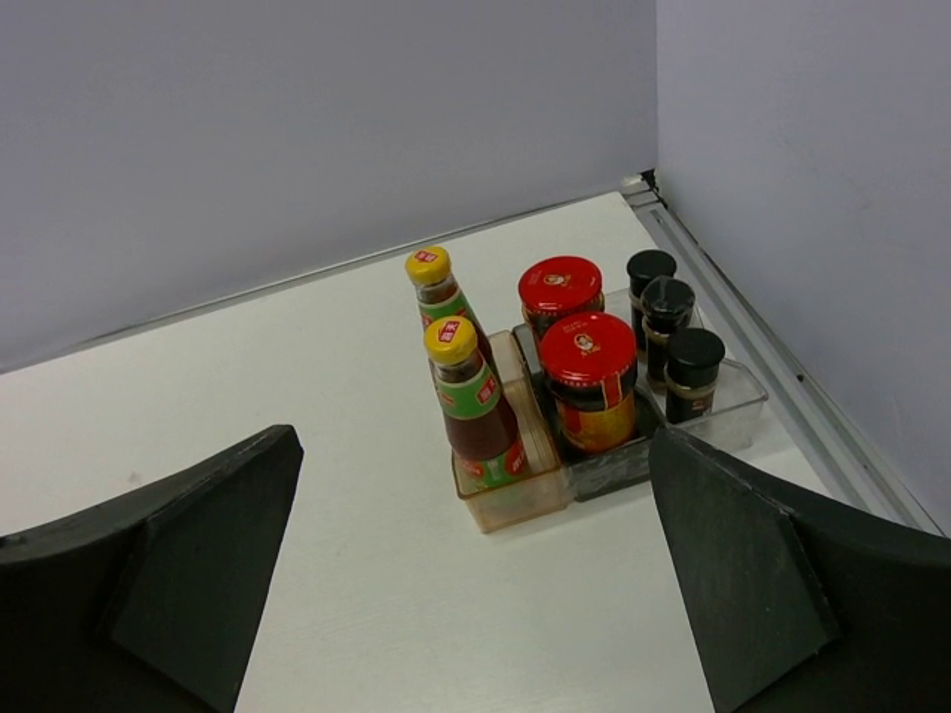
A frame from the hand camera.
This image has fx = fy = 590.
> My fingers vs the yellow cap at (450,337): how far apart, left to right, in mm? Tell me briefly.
13 millimetres to the left, more or less.
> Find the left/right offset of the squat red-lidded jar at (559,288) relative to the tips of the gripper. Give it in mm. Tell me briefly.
66 millimetres to the right, roughly.
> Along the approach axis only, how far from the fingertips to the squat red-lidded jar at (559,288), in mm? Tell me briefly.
About 249 millimetres, forward only.
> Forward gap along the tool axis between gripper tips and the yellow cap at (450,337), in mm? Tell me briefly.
Roughly 161 millimetres.
